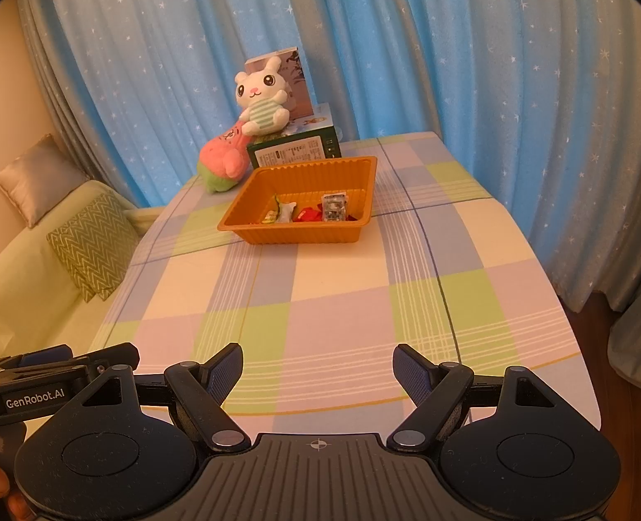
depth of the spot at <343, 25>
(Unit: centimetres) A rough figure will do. 69 centimetres
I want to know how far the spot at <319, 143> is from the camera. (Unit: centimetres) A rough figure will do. 65 centimetres
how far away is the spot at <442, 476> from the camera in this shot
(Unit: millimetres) 44 millimetres
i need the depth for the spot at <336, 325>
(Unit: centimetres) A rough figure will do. 41 centimetres
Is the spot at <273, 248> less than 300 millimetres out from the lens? no
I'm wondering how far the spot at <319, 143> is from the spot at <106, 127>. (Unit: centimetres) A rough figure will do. 122 centimetres
